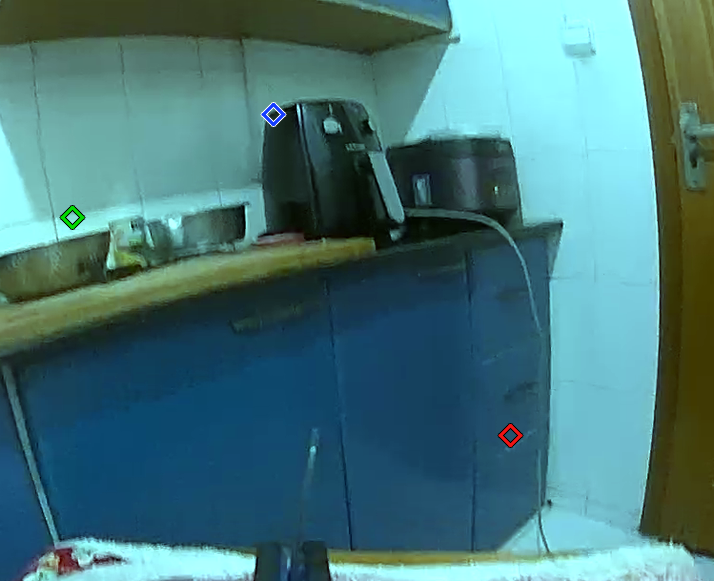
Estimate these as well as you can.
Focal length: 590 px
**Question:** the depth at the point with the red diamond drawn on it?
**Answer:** 4.3 feet

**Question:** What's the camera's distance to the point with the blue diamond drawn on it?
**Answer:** 3.8 feet

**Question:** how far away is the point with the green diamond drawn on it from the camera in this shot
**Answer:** 3.5 feet

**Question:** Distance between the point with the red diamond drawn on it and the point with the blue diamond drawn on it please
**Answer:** 2.9 feet

